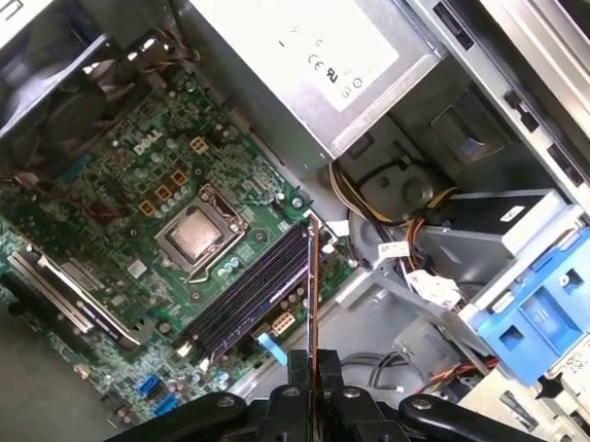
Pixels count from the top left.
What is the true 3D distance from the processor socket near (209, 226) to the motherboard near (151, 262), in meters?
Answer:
0.058 meters.
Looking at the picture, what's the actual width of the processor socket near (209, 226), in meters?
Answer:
0.067 meters.
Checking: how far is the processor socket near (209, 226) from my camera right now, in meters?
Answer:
0.343 meters.
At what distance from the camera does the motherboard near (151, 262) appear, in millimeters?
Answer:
345 millimeters.
